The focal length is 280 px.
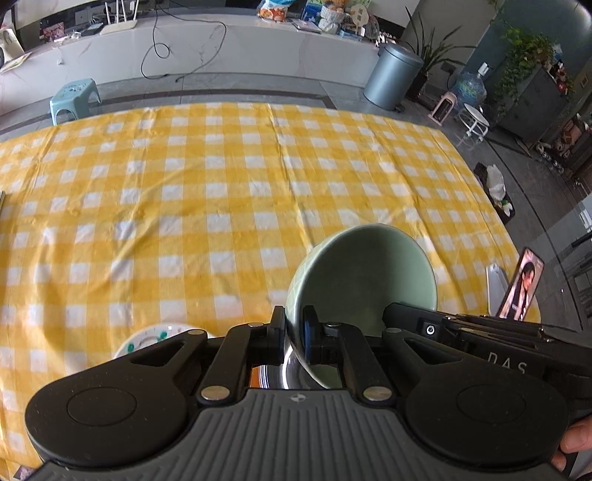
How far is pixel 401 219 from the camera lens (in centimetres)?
44.0

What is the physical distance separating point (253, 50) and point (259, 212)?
1.314 meters

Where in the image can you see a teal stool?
[74,98]

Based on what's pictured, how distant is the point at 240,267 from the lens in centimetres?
32.6

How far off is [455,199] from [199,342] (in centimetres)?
59.2

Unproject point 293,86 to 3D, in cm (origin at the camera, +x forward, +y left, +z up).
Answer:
(136.1, 1.8, 90.1)

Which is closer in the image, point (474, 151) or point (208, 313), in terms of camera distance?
point (208, 313)

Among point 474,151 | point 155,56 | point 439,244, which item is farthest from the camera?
point 474,151

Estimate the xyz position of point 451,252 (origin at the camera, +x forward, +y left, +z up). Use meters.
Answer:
(0.439, -0.276, -0.009)

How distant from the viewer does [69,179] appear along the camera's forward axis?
12.37 inches

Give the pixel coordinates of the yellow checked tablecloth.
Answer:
[222, 185]

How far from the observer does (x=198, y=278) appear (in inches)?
12.01

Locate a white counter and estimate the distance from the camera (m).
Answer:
(265, 52), 1.225 m

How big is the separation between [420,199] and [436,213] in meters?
0.040

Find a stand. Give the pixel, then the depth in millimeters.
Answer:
[496,288], 412 millimeters

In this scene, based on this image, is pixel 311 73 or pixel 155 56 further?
pixel 311 73

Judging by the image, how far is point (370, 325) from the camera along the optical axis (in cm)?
17.6

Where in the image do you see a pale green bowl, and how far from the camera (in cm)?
(363, 274), 17.2 cm

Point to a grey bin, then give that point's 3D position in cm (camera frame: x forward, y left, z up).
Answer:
[394,74], at (129.6, -56.4, 99.5)

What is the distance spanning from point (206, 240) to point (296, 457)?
0.316 metres

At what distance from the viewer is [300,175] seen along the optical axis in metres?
0.428

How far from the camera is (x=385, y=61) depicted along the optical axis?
50.39 inches

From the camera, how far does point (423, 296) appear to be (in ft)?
0.529
